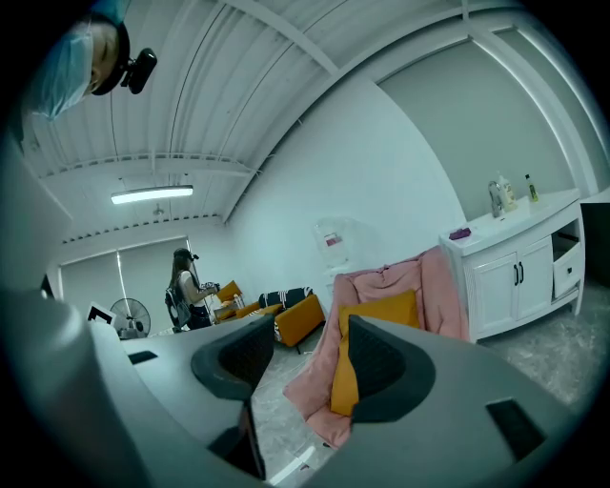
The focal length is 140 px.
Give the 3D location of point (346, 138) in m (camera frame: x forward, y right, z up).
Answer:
(1.291, 0.412, 1.124)

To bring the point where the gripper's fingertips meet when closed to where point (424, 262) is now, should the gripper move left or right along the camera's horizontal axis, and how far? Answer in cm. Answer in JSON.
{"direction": "right", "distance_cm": 56.5}

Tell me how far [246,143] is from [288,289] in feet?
7.785

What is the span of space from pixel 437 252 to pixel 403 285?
8.83 inches

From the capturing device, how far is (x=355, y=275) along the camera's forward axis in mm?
853

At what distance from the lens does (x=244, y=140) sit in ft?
5.605

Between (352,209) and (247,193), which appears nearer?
(352,209)

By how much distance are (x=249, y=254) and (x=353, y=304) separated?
2733 mm

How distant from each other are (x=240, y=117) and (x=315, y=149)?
1.043 meters

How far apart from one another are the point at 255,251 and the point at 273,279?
2.299 feet

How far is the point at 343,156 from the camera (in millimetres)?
1356

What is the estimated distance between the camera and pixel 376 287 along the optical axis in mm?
713

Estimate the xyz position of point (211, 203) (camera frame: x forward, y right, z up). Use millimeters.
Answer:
(2805, -2156, 930)

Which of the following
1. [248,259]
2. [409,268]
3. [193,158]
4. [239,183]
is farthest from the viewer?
[248,259]

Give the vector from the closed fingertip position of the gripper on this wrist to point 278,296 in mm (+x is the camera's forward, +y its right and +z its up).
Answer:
(2289, -492, -851)

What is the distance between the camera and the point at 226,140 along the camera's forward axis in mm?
1567

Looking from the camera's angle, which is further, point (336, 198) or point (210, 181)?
point (210, 181)

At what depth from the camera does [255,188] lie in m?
2.468

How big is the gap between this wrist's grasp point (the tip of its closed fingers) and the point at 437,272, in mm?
675

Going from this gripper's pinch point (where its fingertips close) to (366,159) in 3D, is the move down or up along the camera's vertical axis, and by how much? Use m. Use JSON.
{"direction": "up", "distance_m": 0.880}

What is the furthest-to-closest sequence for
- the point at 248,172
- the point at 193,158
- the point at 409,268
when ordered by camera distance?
the point at 248,172 > the point at 193,158 > the point at 409,268

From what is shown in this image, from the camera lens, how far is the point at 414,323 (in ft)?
1.513

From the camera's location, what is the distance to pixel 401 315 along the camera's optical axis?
493mm

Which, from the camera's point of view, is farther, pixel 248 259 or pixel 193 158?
pixel 248 259

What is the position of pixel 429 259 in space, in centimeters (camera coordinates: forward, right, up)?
(54.7, 56.4, -6.8)

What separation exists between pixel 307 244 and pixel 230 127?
1.871 m

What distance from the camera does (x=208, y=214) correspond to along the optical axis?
3.161 meters
